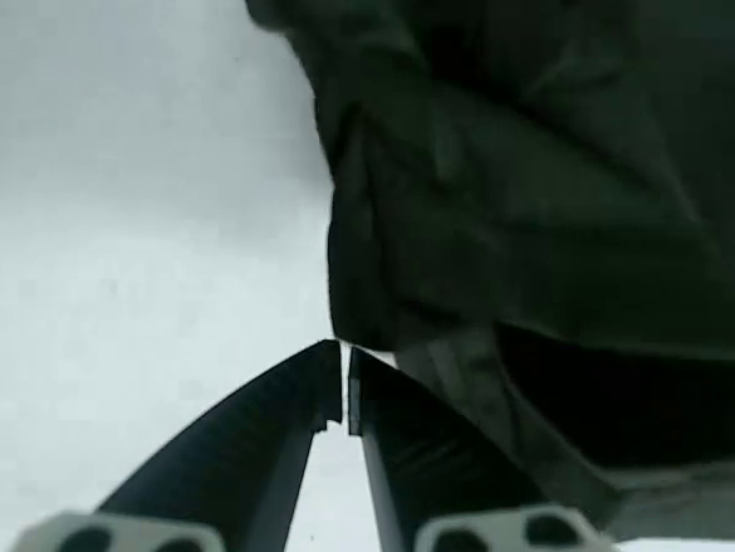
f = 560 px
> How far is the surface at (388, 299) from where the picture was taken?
145 mm.
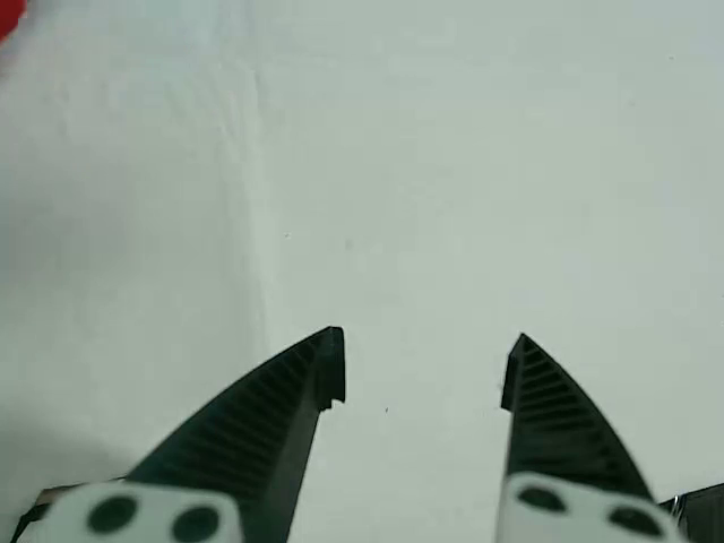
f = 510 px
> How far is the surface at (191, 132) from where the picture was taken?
256 mm.
